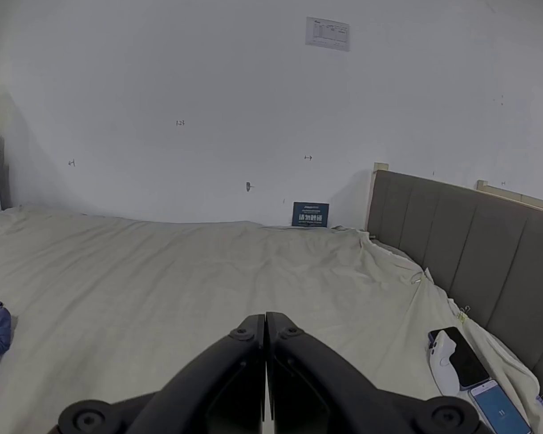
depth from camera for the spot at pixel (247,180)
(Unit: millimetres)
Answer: 1166mm
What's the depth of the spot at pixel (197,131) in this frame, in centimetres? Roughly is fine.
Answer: 109cm
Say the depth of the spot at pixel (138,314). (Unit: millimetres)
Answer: 468mm
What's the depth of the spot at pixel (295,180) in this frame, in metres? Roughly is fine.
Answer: 1.18m
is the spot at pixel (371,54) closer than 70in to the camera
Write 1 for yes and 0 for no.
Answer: 1
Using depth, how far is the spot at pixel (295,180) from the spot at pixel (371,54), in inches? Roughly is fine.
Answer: 30in
